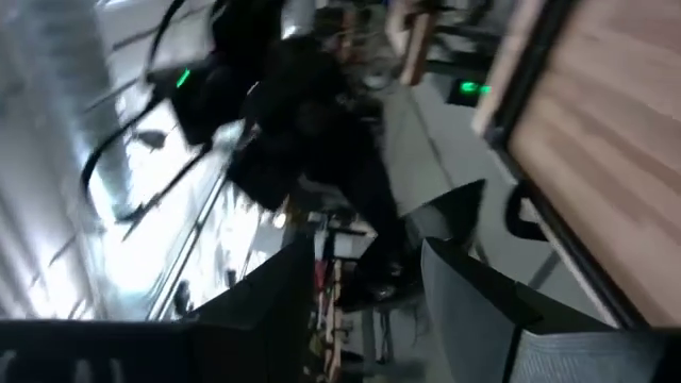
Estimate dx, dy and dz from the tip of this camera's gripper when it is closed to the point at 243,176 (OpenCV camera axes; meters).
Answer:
(-0.082, -0.032, 0.139)

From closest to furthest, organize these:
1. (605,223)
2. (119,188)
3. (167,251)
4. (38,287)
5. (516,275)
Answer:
(605,223) → (516,275) → (38,287) → (119,188) → (167,251)

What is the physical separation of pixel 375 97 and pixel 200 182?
3207 millimetres

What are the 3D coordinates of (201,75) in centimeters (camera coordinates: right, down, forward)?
(-10.8, -9.1, 26.2)

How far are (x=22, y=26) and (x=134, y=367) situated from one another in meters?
2.703

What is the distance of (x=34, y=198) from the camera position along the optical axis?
2.279 meters

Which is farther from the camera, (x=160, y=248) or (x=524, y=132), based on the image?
(x=160, y=248)

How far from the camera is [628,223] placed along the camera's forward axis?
0.415 meters

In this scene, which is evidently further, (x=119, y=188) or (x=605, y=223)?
(x=119, y=188)

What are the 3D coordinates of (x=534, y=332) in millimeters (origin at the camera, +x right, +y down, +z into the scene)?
(32, 23, 56)

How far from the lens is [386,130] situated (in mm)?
5739

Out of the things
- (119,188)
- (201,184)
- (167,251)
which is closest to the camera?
(119,188)

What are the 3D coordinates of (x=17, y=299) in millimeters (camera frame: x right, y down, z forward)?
(-2149, 695, 2255)

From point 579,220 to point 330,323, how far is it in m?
3.145

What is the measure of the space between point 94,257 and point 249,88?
10.694ft

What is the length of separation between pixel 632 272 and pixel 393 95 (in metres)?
5.394

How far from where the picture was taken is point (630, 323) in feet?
1.246

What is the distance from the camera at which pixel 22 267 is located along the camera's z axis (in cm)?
226.5

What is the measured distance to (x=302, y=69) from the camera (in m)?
0.189

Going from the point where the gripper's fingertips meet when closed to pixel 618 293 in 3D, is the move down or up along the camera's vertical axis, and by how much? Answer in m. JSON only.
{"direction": "down", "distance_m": 0.100}

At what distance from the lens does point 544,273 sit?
175.1cm

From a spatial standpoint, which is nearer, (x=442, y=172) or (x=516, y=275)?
(x=516, y=275)

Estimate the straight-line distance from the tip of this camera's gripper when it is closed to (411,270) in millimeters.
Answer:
110

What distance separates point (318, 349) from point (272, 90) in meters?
3.490

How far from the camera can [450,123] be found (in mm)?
3193

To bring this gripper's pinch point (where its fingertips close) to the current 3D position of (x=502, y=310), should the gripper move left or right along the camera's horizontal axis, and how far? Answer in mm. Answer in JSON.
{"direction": "right", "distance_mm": 20}

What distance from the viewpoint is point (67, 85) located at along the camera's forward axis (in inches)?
83.31
